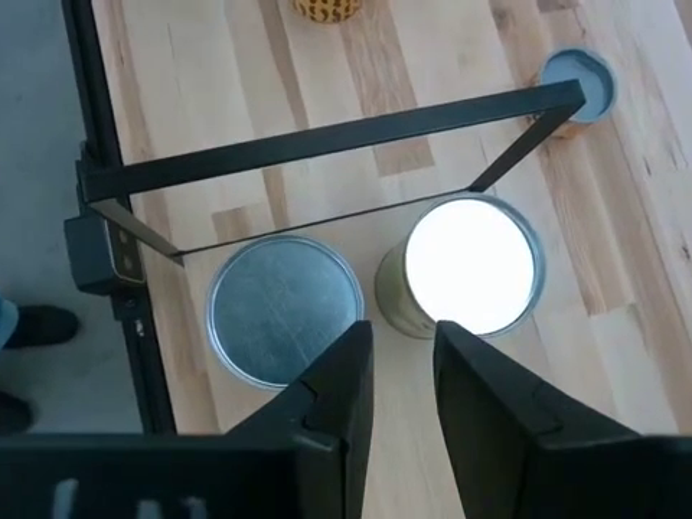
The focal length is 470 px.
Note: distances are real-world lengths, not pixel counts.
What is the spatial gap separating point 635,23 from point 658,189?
154mm

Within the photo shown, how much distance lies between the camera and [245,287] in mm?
210

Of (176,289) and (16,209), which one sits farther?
(16,209)

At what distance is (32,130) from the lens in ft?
3.953

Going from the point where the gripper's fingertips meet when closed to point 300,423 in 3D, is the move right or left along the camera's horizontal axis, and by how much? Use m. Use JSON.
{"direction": "left", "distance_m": 0.021}

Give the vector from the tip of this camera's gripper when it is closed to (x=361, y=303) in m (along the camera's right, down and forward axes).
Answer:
(-0.008, 0.001, 0.101)

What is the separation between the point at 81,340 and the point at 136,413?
21.8 centimetres

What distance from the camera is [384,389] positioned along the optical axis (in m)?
0.299

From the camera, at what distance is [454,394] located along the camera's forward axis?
92 millimetres

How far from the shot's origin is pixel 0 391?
109.9 cm

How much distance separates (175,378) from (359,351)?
283 millimetres

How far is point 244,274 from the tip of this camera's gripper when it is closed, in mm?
119

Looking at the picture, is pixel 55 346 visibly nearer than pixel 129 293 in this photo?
No

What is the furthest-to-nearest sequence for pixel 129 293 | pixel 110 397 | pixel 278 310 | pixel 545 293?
pixel 110 397 > pixel 545 293 > pixel 129 293 > pixel 278 310

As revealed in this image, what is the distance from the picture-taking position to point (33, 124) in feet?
3.961

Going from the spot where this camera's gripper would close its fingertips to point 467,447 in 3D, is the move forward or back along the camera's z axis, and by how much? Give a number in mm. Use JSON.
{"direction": "back", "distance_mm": 23}

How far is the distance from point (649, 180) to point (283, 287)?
343mm

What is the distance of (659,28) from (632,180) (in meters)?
0.151

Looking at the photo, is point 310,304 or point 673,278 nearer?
point 310,304

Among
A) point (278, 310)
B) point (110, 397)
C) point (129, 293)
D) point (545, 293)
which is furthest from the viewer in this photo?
point (110, 397)

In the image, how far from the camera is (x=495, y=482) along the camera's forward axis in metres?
0.072

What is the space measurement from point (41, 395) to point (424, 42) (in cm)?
117.0

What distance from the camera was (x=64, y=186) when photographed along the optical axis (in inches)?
46.74

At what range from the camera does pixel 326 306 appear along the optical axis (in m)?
0.210

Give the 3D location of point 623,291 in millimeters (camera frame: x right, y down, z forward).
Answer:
(225, 26, 367)

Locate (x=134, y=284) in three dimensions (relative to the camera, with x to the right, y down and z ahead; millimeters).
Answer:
(-143, 17, 320)

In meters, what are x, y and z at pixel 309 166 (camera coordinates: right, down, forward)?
(-0.028, -0.072, 0.365)
